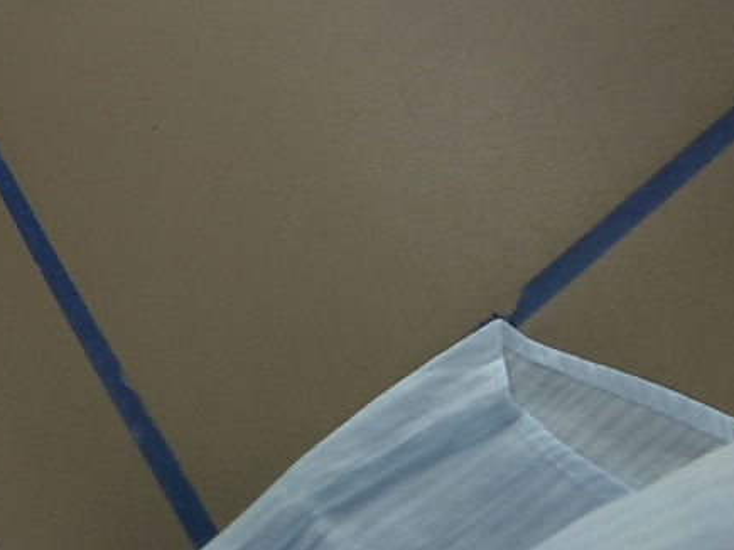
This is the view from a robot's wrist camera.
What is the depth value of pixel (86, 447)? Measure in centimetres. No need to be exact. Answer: 30 cm
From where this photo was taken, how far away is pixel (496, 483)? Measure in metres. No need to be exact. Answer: 0.24 m
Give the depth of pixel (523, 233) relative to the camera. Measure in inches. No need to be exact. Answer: 11 in
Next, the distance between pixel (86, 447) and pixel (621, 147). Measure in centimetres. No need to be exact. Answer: 23 cm
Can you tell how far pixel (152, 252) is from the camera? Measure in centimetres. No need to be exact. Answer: 33 cm
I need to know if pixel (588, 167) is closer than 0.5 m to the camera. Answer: Yes
